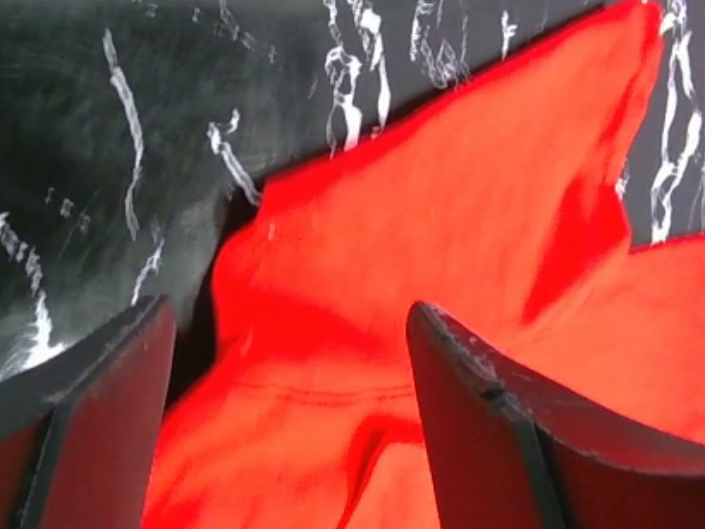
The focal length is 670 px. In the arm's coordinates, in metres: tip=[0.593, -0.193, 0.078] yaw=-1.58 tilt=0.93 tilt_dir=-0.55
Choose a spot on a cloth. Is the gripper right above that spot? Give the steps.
Cloth: pixel (289, 519)
Spot straight below the gripper: (177, 276)
Gap right in the picture ≈ 0.037 m
Gap up in the picture ≈ -0.084 m
Picture right, in the arm's axes = (cos(yaw), sin(yaw)) = (cos(-1.58), sin(-1.58)) = (-0.009, -1.000)
Picture up, in the arm's axes = (-sin(yaw), cos(yaw)) = (1.000, -0.009)
Move = gap right * picture right + gap up * picture up = 0.037 * (-0.009, -1.000) + (-0.084) * (1.000, -0.009) = (-0.084, -0.036) m
New position = tip + move = (0.593, -0.193) + (-0.084, -0.036) = (0.509, -0.229) m
Distance to move = sqrt((-0.084)^2 + (-0.036)^2) = 0.091 m
Lined up (within 0.02 m)? 0.091 >= 0.02, so no
